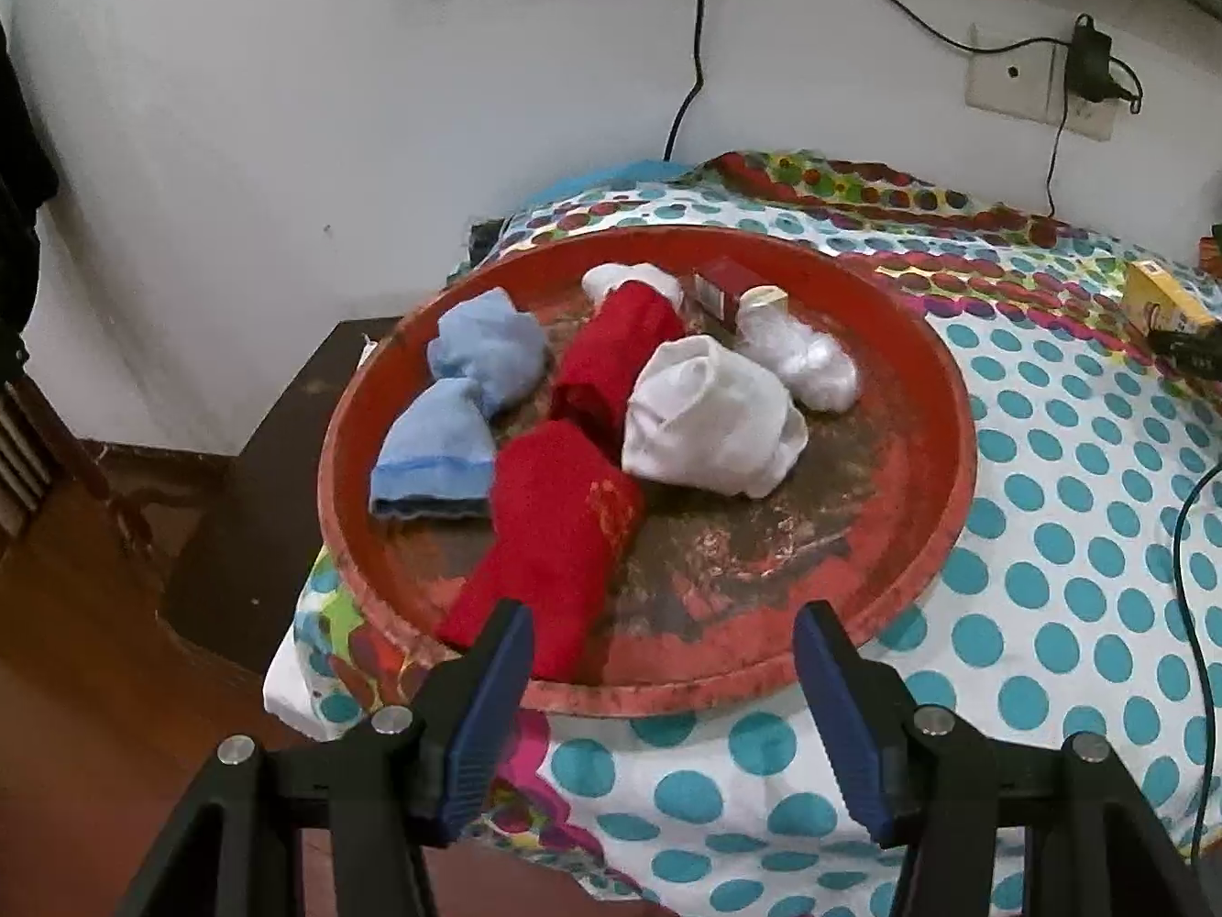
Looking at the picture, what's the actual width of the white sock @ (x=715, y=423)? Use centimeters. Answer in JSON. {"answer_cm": 5.8}
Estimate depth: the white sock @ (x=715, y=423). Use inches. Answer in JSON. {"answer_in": 8.7}
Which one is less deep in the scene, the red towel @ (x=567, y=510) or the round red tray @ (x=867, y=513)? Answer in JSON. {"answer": "red towel"}
